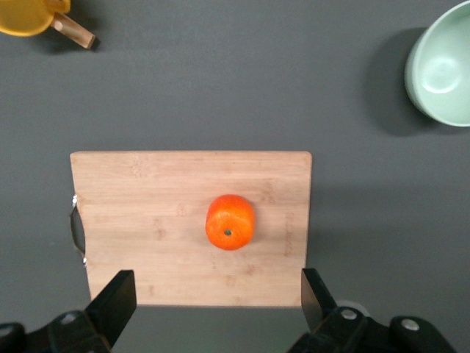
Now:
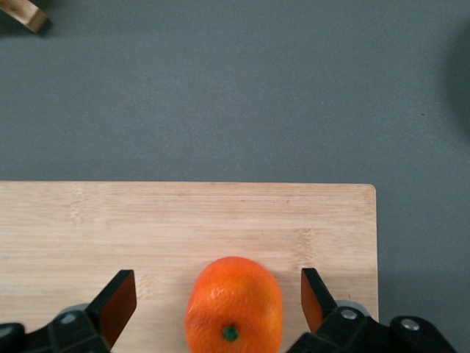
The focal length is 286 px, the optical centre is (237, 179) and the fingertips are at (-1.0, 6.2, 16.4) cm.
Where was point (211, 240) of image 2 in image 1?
[215, 185]
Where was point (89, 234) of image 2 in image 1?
[145, 182]
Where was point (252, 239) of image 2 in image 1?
[239, 184]
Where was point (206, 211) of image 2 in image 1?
[212, 169]
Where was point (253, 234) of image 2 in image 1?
[240, 181]
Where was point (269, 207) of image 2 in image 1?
[249, 166]
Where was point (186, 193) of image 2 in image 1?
[200, 158]
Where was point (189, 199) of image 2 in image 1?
[202, 162]
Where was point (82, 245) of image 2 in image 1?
[142, 189]
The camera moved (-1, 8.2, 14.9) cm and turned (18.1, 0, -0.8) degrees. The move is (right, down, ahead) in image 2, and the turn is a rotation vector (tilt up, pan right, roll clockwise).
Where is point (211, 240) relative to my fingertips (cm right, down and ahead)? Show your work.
In image 1: (215, 185)
Lens distortion: small
Corrected for the turn = (215, 185) rotated by (-18.1, 0, 0.8) degrees = (213, 279)
Disparity in y = 279 − 240 = 39 px
Pixels from centre = 279 − 179 = 100 px
Depth = (focal length × move down − pixels from centre × move ahead) ÷ disparity = (286 × 8.2 − 100 × 14.9) ÷ 39 = (2345.2 − 1490) ÷ 39 = 855.2 ÷ 39 = 21.9 cm
Right of the camera = (x − centre x) × depth ÷ focal length = (211 − 237) × 21.9 ÷ 286 = -2.0 cm
Down from the camera = (y − centre y) × depth ÷ focal length = (240 − 179) × 21.9 ÷ 286 = 4.7 cm
From the fingertips = (right, down, depth) − fingertips = (-2.0, 4.7, 21.9) − (-1.0, 6.2, 16.4) = (-1.0, -1.5, 5.5) cm
Between the fingers? no
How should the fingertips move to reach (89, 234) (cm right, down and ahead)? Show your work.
In image 1: (145, 182)
Lens distortion: small
Corrected for the turn = (145, 182) rotated by (-18.1, 0, 0.8) degrees = (139, 274)
Disparity in x = 139 − 89 = 50 px
Pixels from centre = 139 − 237 = -98 px
Depth = (focal length × move right − pixels from centre × move ahead) ÷ disparity = (286 × (-1) − (-98) × 14.9) ÷ 50 = (-286 − (-1460.2)) ÷ 50 = 1174.2 ÷ 50 = 23.5 cm
Right of the camera = (x − centre x) × depth ÷ focal length = (89 − 237) × 23.5 ÷ 286 = -12.2 cm
Down from the camera = (y − centre y) × depth ÷ focal length = (234 − 179) × 23.5 ÷ 286 = 4.5 cm
From the fingertips = (right, down, depth) − fingertips = (-12.2, 4.5, 23.5) − (-1.0, 6.2, 16.4) = (-11.2, -1.7, 7.1) cm
Between the fingers? no
